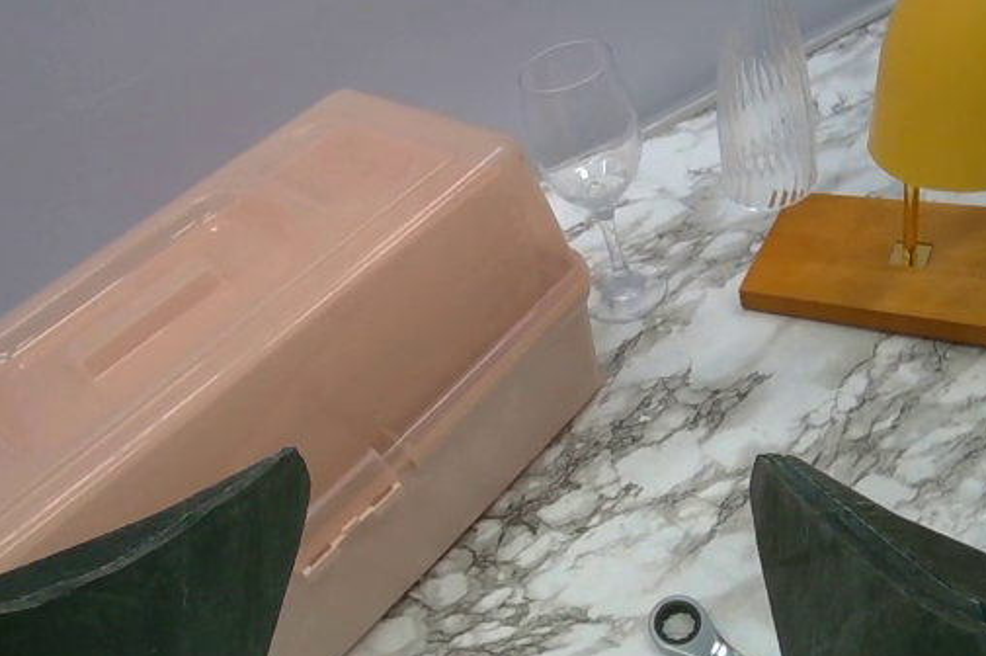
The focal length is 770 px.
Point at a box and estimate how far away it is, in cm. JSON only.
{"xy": [362, 297], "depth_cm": 37.9}
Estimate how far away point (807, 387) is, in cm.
51.3
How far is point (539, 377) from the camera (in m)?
0.482
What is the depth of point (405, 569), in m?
0.467
